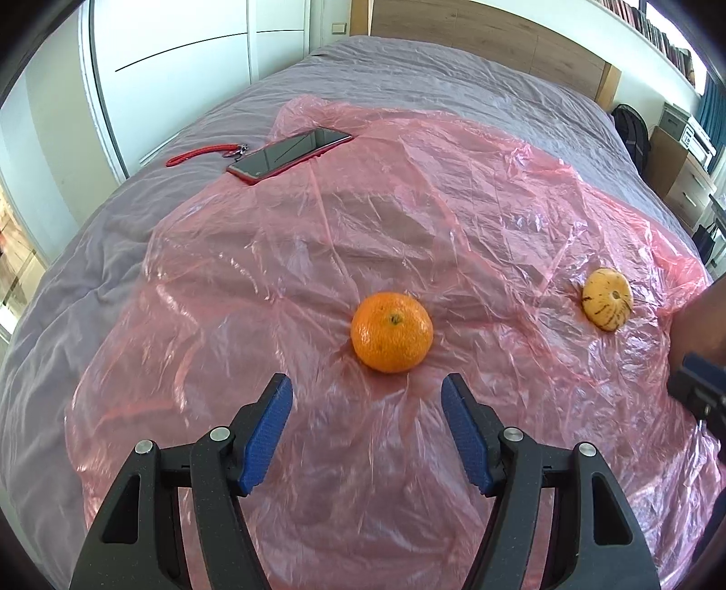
Looking at the orange at (391, 332), how wide is it? (Unit: inches) Answer in JSON. Answer: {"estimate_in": 1.8}
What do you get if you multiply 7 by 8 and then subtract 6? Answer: The result is 50.
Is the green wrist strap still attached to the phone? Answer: The strap by the phone is red, not green.
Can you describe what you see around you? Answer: I see a bed with grey bedding and a crinkled pink plastic sheet spread over it. An orange lies in front of my gripper, with a small yellow striped round item off to the right and a phone with a strap farther back on the left. Behind the bed are a wooden headboard, white cabinets and a shelf of books.
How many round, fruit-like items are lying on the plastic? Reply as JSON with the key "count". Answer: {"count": 2}
